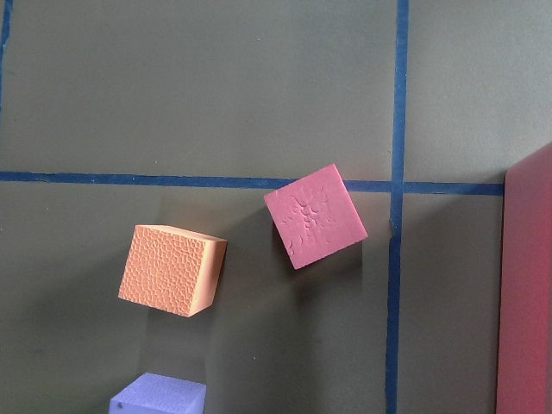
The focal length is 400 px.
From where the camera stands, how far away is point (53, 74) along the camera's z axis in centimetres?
40.0

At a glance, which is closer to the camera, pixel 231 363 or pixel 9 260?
pixel 231 363

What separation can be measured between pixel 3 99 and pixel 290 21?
0.986 feet

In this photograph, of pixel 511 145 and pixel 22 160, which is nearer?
pixel 511 145

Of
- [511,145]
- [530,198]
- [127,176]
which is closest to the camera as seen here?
[530,198]

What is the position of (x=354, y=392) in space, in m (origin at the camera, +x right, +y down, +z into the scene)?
(0.066, 0.159, 0.341)

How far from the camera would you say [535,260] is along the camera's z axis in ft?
0.872

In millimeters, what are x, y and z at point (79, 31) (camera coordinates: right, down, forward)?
(-198, -175, 399)

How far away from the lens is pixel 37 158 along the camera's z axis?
397 millimetres

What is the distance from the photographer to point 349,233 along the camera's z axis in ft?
0.962

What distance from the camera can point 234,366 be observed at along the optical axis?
1.169 feet

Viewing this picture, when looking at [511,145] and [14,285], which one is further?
[14,285]

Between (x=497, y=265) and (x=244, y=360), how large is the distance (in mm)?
231

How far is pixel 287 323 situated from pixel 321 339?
32 millimetres

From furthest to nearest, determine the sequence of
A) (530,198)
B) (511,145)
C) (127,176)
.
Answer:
(127,176), (511,145), (530,198)

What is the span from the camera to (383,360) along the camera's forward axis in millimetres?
339

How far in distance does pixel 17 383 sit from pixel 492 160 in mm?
484

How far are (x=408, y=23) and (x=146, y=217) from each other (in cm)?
29.7

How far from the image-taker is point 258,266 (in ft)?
1.177

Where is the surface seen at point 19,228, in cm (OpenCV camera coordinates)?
(-25.5, 2.3, 39.4)

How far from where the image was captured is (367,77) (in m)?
0.356

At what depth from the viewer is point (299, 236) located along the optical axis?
0.978ft

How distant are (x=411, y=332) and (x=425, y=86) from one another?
212mm
